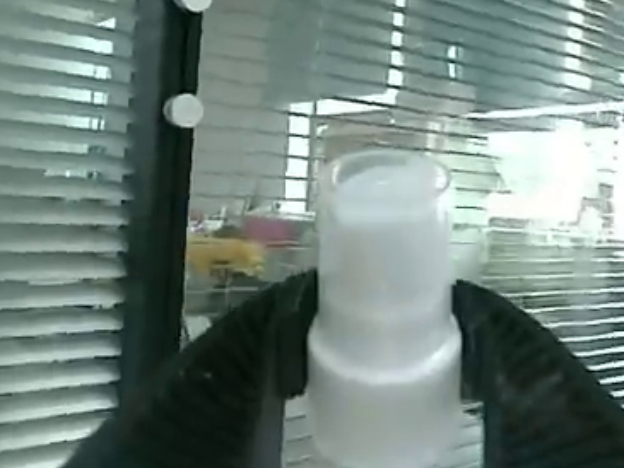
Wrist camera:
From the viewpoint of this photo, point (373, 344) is 120 millimetres away.
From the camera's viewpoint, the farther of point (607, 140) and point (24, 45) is point (607, 140).
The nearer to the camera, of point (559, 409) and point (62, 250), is point (559, 409).
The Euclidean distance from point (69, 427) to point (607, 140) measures 804 millimetres.
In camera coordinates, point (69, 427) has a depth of 720 millimetres.
